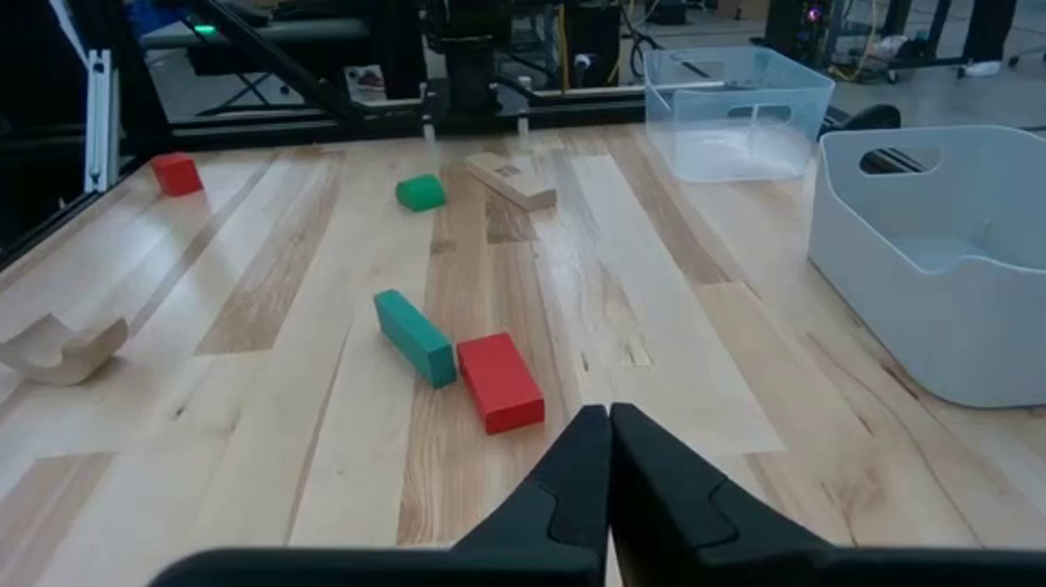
Hey, quick question: would the red block @ x=504, y=391 be too wide for the gripper if the fingers open to 2.7 in? True or false?
false
Depth relative to the camera, the small green block @ x=421, y=193 vs the red block @ x=504, y=391: closer or farther?
farther
In the image, should the small green block @ x=421, y=193 move up or down to reach the red block @ x=504, y=391?
down
